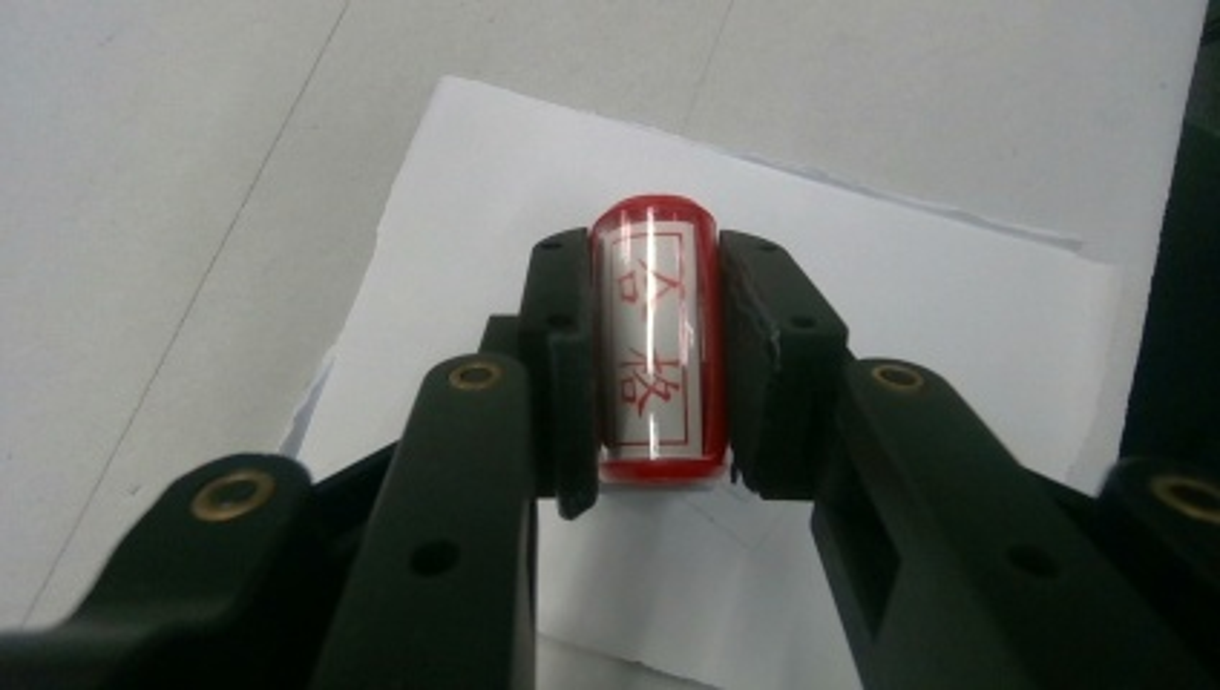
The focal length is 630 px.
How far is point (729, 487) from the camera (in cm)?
12.7
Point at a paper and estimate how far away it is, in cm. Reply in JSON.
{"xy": [890, 288], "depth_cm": 13.6}
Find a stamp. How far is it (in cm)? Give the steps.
Location: (657, 346)
Edge pixels: (652, 196), (664, 480)
Size in pixels = √((664 − 652)² + (480 − 196)²) = 284 px
Actual size ≈ 4.8 cm
Depth = focal length × actual size / size in pixels = 630 × 4.8 / 284 = 10.6 cm
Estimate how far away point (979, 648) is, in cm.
4.9
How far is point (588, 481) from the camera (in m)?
0.092
